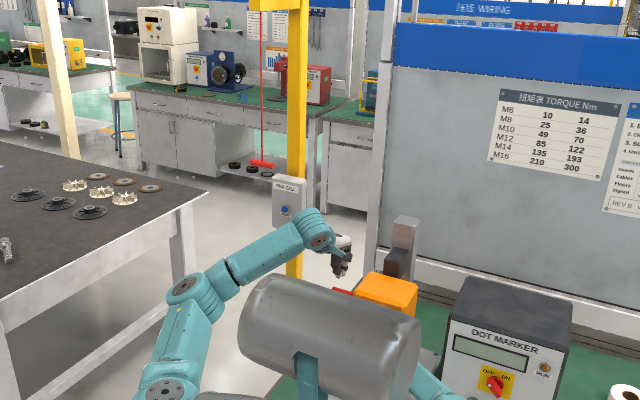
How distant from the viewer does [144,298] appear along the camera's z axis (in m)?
3.186

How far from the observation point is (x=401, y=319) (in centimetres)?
57.7

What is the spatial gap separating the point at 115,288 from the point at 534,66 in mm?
2811

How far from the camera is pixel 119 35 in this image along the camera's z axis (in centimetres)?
1185.5

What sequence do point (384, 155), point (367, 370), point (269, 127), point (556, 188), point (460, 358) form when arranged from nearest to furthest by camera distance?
point (367, 370)
point (460, 358)
point (556, 188)
point (384, 155)
point (269, 127)

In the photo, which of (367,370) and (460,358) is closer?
(367,370)

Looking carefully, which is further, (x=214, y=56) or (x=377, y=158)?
(x=214, y=56)

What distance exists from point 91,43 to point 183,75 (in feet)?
5.637

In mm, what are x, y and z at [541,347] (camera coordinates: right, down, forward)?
(462, 308, 1084)

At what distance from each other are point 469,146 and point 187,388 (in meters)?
1.071

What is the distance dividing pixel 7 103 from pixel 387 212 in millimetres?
5733

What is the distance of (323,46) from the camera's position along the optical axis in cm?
467.5

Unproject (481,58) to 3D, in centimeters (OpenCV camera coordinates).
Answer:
(44.1, -38.6, 141.9)

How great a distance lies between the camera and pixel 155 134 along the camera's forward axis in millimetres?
4993

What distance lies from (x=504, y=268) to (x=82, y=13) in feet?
19.019

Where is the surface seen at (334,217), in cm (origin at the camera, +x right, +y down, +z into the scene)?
(12.2, 14.7, 436.4)

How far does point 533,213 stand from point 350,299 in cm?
106.6

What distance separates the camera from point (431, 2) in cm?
413.5

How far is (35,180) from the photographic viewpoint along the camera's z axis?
276.6 centimetres

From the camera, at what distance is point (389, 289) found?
122.4 cm

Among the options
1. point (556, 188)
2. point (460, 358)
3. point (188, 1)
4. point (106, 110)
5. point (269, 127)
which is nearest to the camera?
point (460, 358)

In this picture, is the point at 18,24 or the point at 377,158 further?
the point at 18,24

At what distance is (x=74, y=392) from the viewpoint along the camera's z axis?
2458 mm
